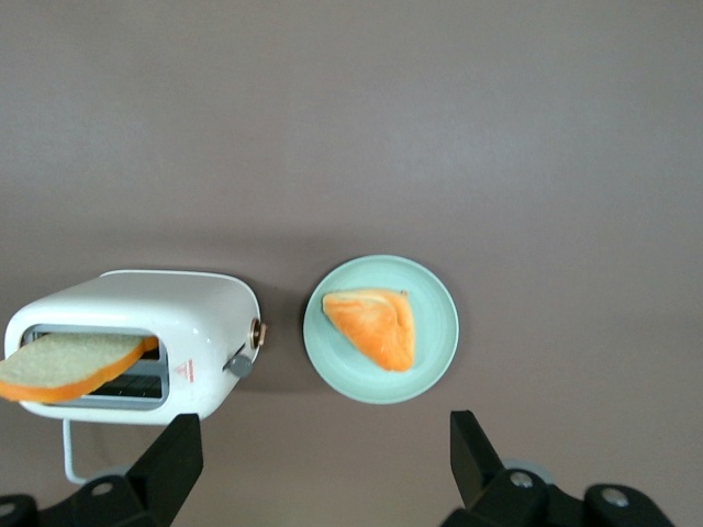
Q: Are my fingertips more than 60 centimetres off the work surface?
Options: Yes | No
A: No
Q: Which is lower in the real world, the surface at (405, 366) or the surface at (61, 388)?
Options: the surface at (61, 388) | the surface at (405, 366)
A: the surface at (405, 366)
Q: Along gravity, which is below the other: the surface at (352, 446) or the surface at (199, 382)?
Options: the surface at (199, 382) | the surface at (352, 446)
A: the surface at (352, 446)
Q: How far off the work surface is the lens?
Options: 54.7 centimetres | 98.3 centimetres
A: 54.7 centimetres
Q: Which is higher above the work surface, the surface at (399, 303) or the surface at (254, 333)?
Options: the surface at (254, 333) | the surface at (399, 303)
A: the surface at (254, 333)
